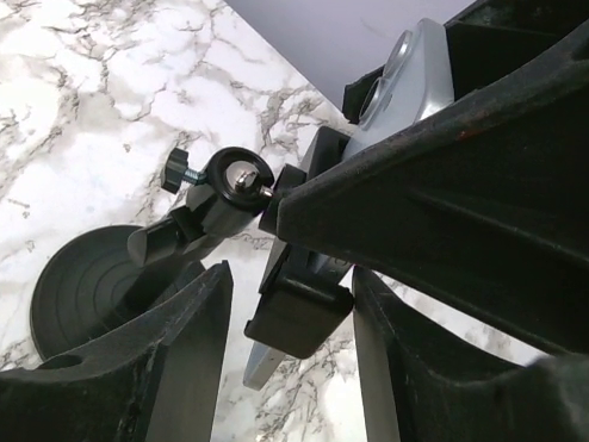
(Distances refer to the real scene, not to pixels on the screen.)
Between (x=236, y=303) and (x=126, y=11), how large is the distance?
11.15 inches

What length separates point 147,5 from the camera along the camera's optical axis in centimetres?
43.9

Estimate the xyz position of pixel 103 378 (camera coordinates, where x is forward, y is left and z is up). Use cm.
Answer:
(6.4, 2.6, -2.1)

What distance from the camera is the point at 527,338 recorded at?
0.327ft

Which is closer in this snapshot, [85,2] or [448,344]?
[448,344]

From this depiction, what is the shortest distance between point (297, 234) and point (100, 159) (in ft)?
0.887

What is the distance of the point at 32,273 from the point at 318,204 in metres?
0.243

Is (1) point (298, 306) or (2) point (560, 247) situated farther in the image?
(1) point (298, 306)

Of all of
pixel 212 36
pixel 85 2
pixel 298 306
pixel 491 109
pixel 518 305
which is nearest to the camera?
pixel 491 109

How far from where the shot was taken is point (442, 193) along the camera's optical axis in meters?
0.099

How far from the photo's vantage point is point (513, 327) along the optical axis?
0.331 feet

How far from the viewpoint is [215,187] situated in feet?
0.540

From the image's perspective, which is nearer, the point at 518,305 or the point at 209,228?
the point at 518,305

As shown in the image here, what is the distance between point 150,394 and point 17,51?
0.362 m

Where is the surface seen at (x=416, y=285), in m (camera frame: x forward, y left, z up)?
(0.111, -0.029, -0.015)

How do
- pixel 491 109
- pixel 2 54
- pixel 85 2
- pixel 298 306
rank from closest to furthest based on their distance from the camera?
pixel 491 109 < pixel 298 306 < pixel 2 54 < pixel 85 2

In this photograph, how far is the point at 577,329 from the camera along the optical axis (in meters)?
0.097

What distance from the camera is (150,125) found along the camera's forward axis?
0.379m

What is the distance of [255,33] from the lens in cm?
50.0

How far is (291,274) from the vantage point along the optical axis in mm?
135

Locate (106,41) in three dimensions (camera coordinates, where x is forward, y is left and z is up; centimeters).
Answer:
(39.6, 15.8, 15.2)

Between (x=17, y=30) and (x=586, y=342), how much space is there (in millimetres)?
415
